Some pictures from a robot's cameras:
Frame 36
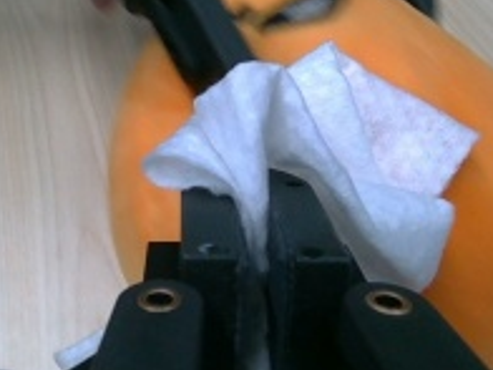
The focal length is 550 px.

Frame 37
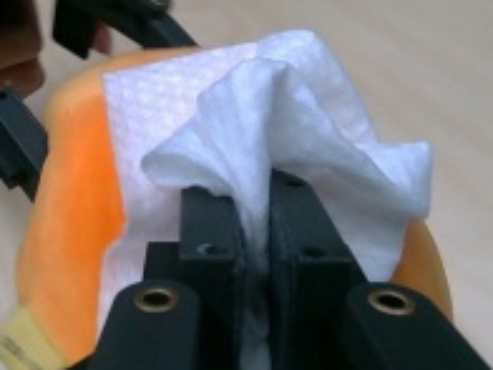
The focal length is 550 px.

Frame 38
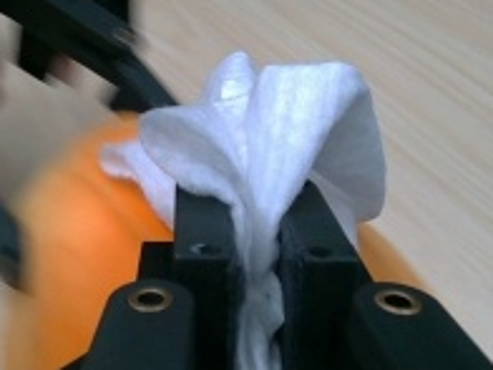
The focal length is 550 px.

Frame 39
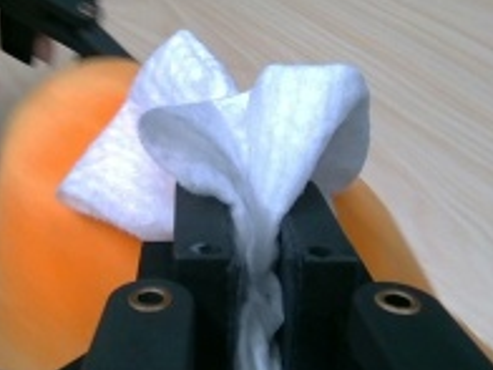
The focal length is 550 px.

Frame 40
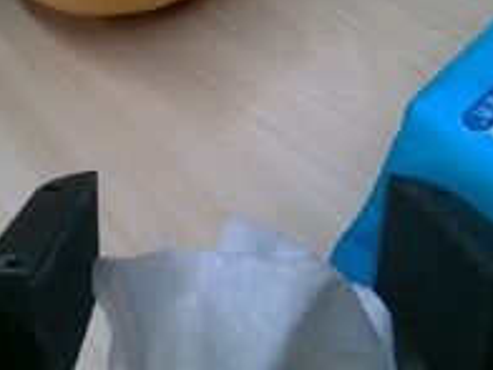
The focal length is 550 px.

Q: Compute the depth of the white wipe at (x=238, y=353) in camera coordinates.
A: 0.085m
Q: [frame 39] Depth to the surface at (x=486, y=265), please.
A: 0.229m
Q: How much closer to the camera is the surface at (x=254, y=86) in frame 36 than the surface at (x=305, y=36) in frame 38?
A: 0.277m
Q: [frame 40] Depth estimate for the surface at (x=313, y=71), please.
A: 0.215m
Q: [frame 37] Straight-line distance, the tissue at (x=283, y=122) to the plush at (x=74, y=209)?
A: 0.046m
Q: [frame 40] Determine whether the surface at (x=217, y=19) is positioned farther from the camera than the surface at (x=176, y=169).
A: yes
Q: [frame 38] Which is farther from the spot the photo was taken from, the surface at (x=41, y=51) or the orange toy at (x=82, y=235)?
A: the surface at (x=41, y=51)
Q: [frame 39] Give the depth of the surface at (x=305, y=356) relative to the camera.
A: 0.080m
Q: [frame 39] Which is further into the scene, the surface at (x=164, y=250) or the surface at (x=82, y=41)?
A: the surface at (x=82, y=41)
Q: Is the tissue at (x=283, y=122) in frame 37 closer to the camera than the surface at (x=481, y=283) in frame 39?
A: yes
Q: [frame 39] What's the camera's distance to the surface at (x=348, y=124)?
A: 0.100m
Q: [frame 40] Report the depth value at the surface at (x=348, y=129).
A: 0.197m
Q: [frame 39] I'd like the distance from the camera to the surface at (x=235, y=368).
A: 0.083m
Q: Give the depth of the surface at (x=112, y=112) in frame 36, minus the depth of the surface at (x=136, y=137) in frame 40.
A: 0.048m
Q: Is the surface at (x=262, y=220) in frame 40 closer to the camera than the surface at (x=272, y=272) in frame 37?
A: no
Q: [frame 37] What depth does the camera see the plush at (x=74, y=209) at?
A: 0.109m
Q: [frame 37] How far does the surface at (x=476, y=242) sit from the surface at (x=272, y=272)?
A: 0.180m
